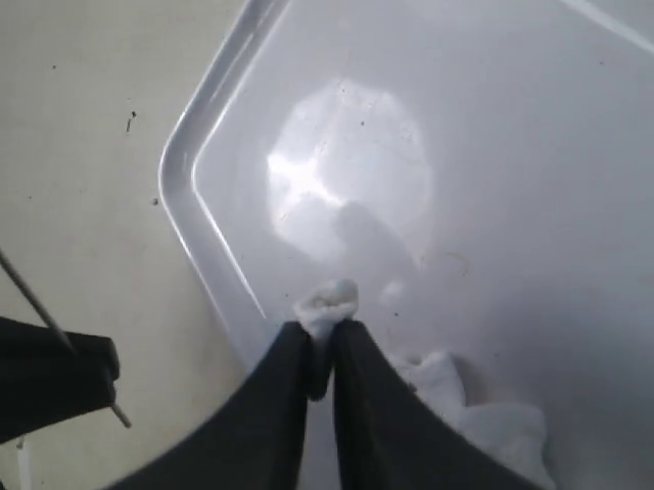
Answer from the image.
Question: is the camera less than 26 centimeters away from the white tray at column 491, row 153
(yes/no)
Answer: Yes

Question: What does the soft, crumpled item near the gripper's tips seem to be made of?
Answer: Tissue or soft fabric

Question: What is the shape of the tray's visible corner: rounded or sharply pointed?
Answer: Rounded

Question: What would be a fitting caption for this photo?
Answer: A dark gripper holds a small white scrap above a pale, shiny tray.

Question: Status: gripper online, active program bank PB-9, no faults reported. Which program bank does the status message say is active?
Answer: The active program bank is PB-9.

